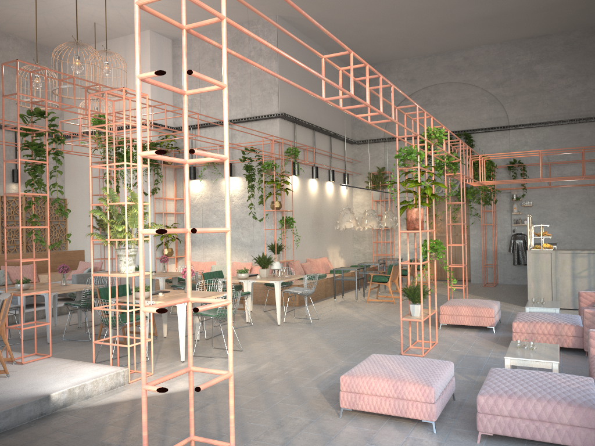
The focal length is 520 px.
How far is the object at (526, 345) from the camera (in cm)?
572.3
